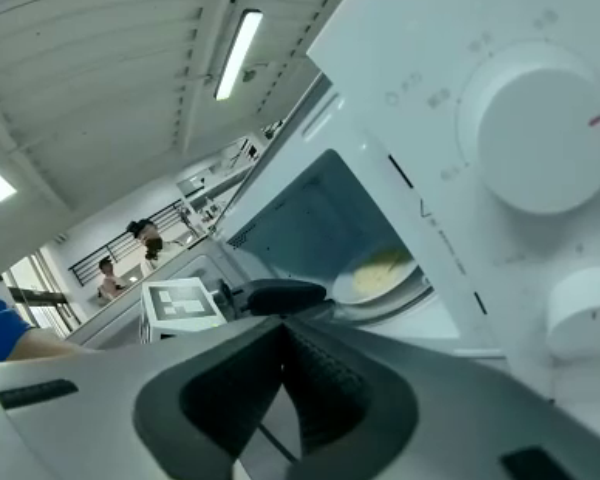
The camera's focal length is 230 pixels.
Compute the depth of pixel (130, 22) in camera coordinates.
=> 39.0 in.
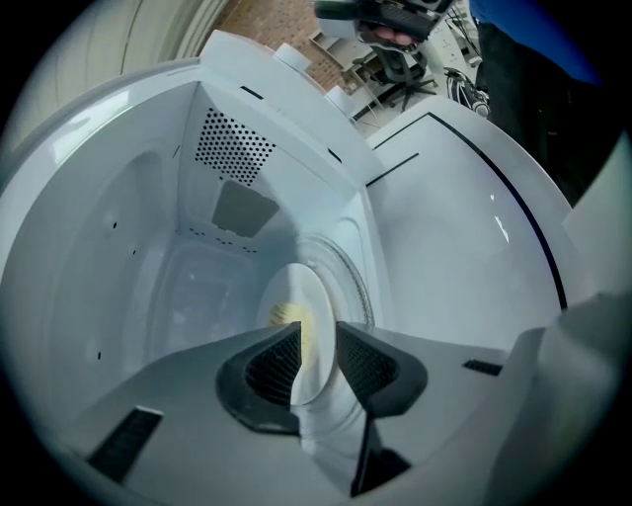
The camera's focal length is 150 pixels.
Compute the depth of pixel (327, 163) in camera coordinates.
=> 5.1 in.
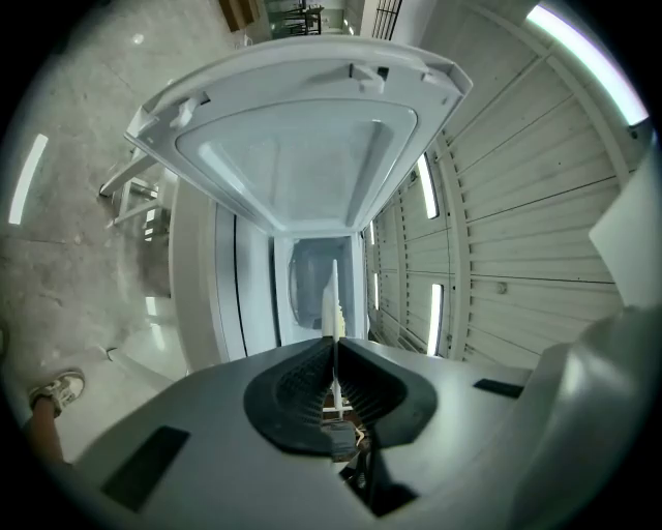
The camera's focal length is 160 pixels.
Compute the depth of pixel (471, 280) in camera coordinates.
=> 64.0 in.
